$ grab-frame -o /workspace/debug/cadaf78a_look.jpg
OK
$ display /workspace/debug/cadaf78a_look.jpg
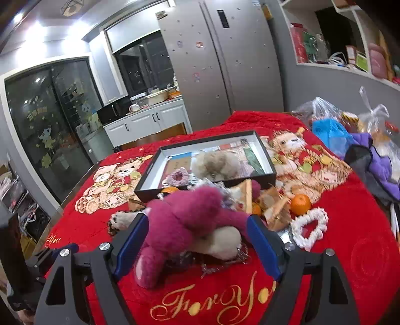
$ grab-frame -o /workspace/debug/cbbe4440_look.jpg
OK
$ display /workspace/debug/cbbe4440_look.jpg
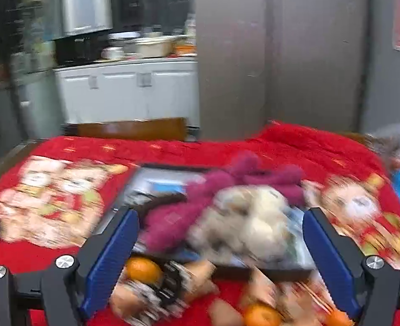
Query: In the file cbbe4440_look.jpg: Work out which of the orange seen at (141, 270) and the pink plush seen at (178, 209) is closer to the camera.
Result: orange
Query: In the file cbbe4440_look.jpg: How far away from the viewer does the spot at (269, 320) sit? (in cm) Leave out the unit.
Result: 23.5
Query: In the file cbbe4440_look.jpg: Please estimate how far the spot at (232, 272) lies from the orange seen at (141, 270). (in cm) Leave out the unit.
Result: 11.2
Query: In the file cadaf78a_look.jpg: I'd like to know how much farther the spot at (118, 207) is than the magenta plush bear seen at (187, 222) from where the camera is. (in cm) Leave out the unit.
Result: 22.1
